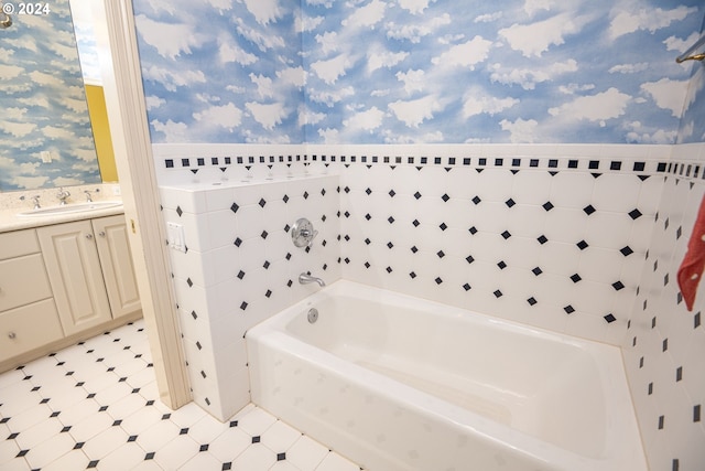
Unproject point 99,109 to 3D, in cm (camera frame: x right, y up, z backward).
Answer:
(-201, 100, -248)

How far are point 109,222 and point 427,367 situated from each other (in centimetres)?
230

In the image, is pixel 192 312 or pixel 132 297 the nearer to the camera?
pixel 192 312

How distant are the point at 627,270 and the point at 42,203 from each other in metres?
3.59

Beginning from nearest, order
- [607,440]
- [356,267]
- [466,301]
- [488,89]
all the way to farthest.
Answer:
1. [607,440]
2. [488,89]
3. [466,301]
4. [356,267]

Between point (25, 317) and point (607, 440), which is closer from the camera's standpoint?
point (607, 440)

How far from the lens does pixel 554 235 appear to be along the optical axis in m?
1.47

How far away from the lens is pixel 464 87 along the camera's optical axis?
1519 mm

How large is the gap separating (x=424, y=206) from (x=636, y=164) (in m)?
0.90

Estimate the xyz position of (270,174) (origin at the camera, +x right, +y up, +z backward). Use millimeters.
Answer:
(-500, 369, -1905)

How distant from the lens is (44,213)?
6.98 feet

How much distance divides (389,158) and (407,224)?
401mm

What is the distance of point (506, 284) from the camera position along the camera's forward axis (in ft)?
5.36

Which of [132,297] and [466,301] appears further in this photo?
[132,297]

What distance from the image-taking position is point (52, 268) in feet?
6.34

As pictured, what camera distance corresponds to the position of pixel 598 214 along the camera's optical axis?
136cm

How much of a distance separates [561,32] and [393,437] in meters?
1.75

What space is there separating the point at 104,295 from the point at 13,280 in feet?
1.54

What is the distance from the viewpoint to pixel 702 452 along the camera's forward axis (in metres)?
0.64

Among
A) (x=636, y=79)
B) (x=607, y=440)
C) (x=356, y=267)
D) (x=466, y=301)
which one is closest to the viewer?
(x=607, y=440)

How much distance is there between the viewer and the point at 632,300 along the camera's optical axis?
137cm

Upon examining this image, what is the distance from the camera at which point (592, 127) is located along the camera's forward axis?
4.28 feet

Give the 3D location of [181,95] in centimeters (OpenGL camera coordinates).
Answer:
(-79, 64, -144)
